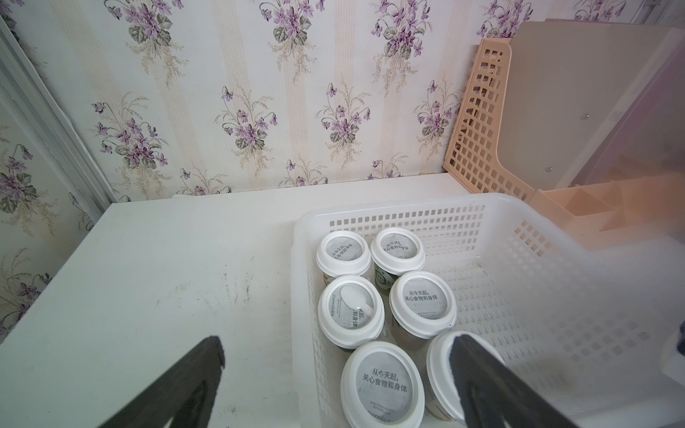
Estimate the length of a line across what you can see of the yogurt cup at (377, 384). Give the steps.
Real span ~ 6.8 cm
Edge pixels: (340, 384), (421, 384)
Span in pixels = 421 - 340 = 81 px
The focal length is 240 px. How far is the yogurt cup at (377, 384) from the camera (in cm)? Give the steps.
Depth = focal length * real span / span in pixels = 240 * 6.8 / 81 = 20.1 cm
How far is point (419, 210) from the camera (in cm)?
36.2
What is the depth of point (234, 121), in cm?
50.2
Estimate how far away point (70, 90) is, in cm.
42.3
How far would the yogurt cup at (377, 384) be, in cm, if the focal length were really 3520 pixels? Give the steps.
Depth = focal length * real span / span in pixels = 3520 * 6.8 / 81 = 295.5 cm
